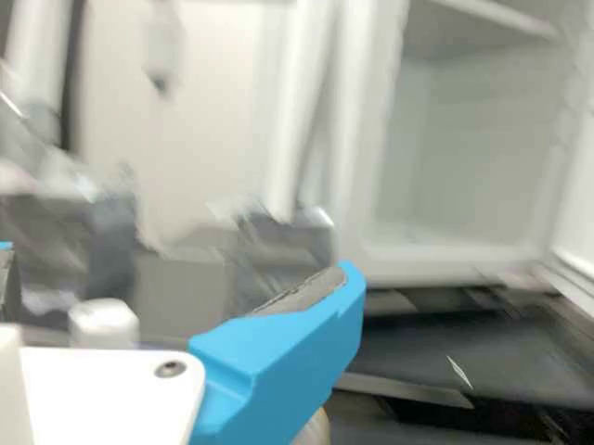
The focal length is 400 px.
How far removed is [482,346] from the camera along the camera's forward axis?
1.410 ft

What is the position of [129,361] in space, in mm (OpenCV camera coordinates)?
(-28, 23, 67)

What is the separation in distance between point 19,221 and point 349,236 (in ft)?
1.083

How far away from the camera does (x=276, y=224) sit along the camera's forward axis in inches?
14.88

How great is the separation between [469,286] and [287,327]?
1.630 ft

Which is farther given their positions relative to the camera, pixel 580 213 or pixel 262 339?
pixel 580 213

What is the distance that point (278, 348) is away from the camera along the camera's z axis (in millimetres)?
78

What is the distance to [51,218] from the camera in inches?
15.88

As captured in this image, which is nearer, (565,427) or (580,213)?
(565,427)

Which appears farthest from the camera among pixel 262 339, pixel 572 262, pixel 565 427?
pixel 572 262

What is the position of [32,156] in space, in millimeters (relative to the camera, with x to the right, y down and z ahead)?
(-258, -64, 394)

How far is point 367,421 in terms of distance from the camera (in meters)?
0.333

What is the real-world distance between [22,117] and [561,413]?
1.798 ft

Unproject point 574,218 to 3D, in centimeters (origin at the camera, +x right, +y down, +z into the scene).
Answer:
(36.3, -0.5, 54.5)

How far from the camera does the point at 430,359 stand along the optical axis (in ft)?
1.294

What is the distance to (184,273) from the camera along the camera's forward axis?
59.6cm

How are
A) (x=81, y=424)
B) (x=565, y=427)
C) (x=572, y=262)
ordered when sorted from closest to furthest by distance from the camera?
(x=81, y=424)
(x=565, y=427)
(x=572, y=262)

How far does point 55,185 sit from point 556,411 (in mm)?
505

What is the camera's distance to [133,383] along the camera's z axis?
0.206 ft

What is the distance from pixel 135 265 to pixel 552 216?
54.8cm

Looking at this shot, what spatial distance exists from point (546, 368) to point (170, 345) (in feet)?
1.195

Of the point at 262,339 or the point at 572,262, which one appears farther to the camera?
the point at 572,262

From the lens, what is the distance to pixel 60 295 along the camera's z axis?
1.360 feet
